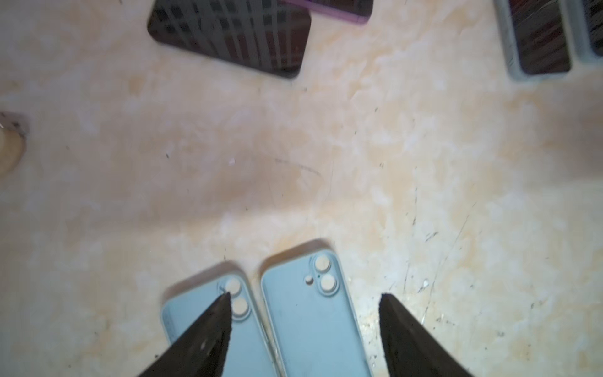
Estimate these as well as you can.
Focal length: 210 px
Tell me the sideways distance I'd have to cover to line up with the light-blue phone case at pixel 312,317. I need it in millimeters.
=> Relative to the jaws, the side-to-side position of the light-blue phone case at pixel 312,317 is 8mm to the right.
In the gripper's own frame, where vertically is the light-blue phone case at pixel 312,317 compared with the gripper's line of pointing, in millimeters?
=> Measured in the wrist cam image, the light-blue phone case at pixel 312,317's vertical distance from the end effector's aim line is 104mm down.
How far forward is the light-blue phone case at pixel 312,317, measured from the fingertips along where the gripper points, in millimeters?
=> The approach depth from the fingertips to the light-blue phone case at pixel 312,317 is about 65mm.
